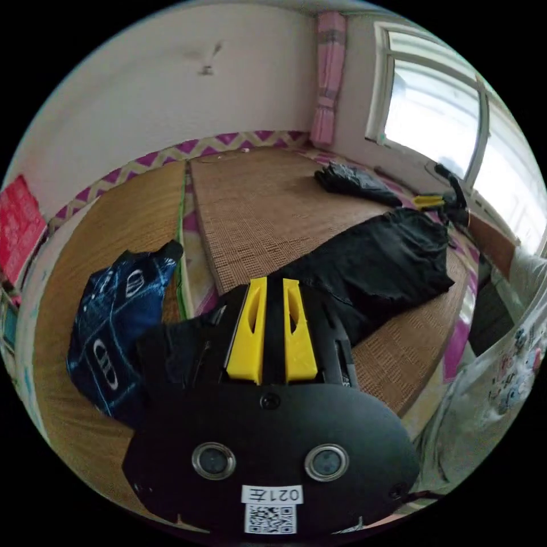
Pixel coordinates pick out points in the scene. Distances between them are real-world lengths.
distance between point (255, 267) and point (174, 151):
204 centimetres
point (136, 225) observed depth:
56 centimetres
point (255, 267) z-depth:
44 centimetres
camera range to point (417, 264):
47 centimetres
